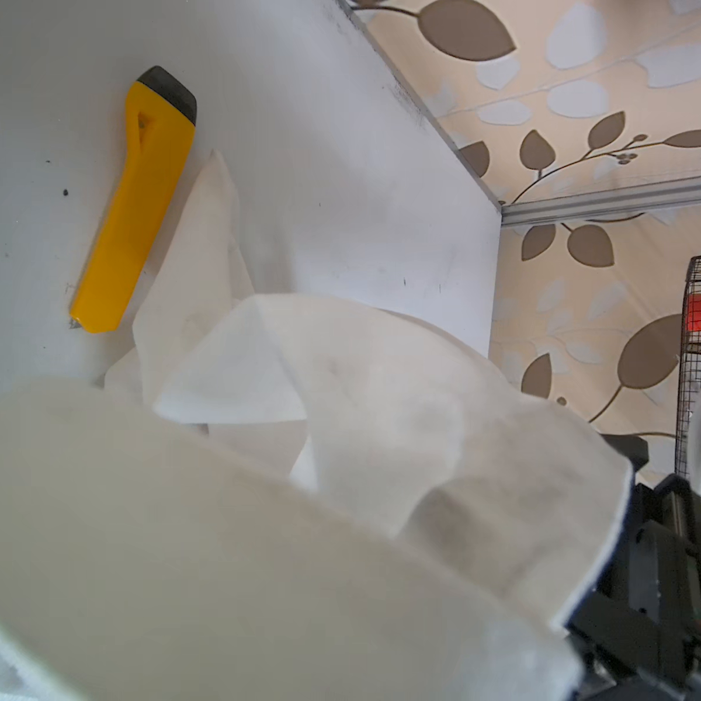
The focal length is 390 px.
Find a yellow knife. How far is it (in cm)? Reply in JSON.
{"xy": [135, 200], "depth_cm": 23.3}
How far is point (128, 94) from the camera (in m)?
0.229
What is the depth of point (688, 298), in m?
0.548
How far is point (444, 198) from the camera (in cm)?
57.3
